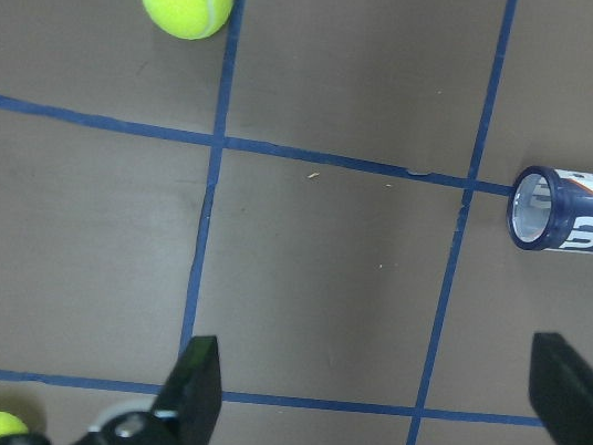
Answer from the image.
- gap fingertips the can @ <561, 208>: 333 mm
